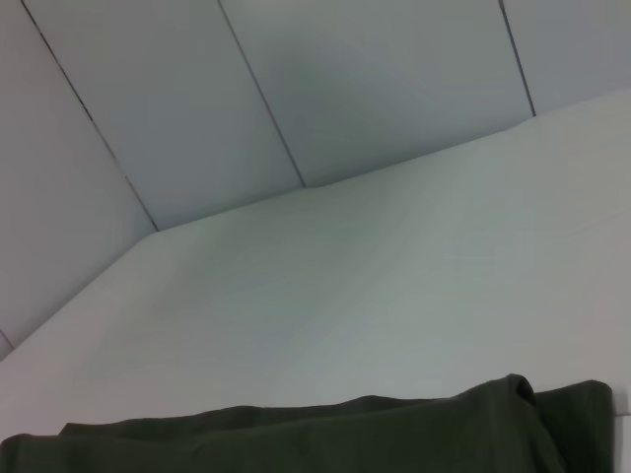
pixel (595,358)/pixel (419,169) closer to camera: pixel (595,358)
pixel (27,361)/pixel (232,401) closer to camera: pixel (232,401)
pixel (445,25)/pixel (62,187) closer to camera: pixel (445,25)
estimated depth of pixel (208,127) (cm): 107.2
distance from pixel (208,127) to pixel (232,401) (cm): 64.5
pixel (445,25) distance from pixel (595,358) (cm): 60.2
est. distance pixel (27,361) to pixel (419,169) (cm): 63.7
